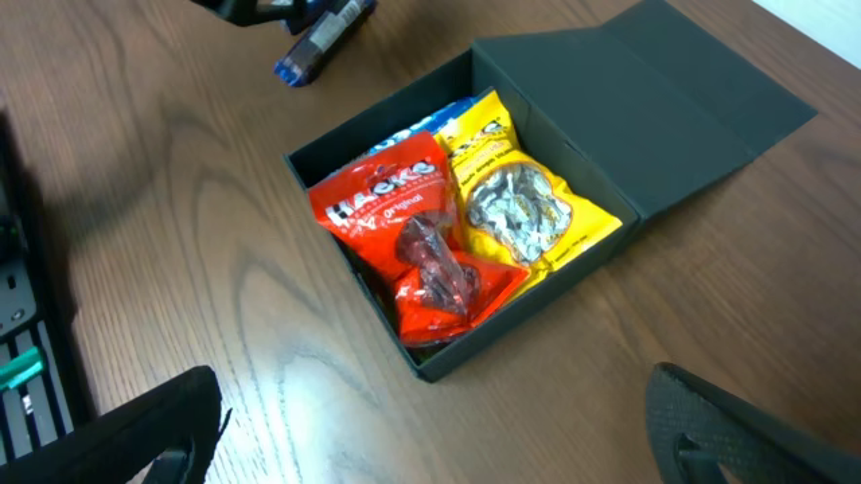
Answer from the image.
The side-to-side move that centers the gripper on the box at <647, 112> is 0.189 metres to the right.
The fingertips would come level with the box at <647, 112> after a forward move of 0.316 metres.
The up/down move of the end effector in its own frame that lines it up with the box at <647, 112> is 0.016 metres up.
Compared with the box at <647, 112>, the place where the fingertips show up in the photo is lower.
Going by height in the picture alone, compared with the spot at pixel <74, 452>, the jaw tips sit higher.
